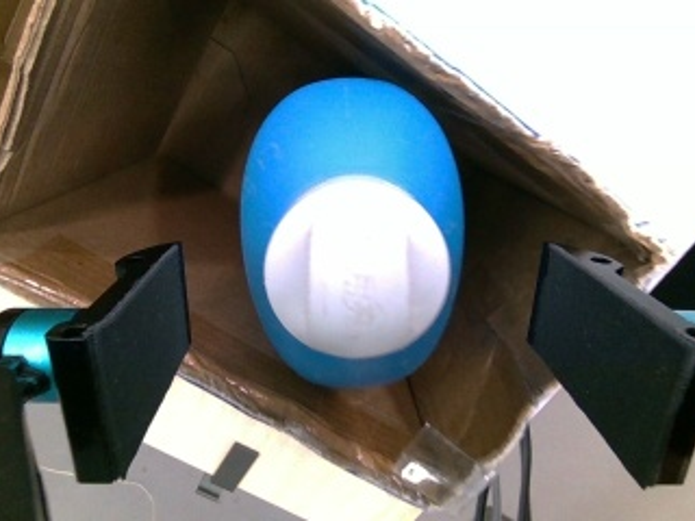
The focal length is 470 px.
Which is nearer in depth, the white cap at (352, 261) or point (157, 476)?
The white cap at (352, 261).

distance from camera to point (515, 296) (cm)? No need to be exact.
16 cm.

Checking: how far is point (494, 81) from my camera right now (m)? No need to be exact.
0.26 m.

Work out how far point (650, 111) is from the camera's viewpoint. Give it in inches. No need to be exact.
11 in.

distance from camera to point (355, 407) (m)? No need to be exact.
0.15 m.

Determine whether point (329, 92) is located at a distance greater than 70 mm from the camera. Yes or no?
Yes.

